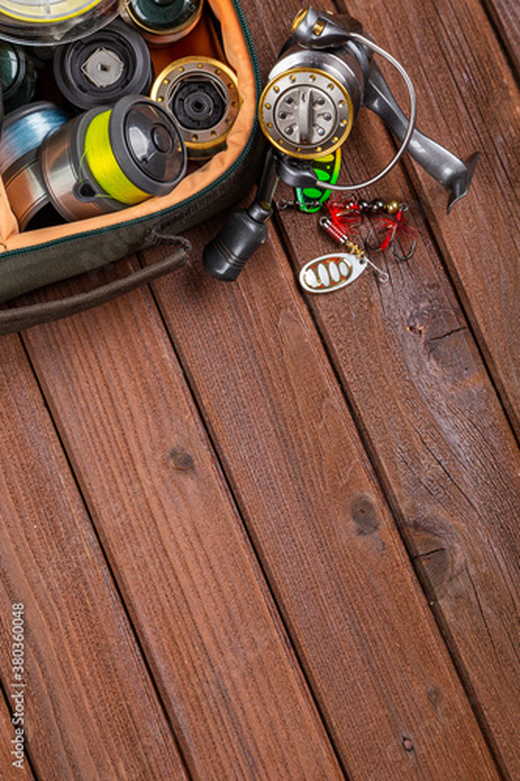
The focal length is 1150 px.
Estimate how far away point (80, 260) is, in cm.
56.7
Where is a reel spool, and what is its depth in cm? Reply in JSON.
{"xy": [113, 158], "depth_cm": 52.0}
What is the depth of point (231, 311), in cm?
61.3
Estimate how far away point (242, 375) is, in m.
0.615
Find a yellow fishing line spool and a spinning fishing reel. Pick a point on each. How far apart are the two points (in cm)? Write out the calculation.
Yellow fishing line spool: pixel (108, 163), depth ≈ 52.3 cm
Spinning fishing reel: pixel (325, 124), depth ≈ 55.0 cm
Offset across the image ≈ 10.3 cm
Depth offset = 55.0 - 52.3 = 2.7 cm
Distance = sqrt(offset across the image^2 + depth offset^2) = sqrt(10.3^2 + 2.7^2) = 10.6 cm
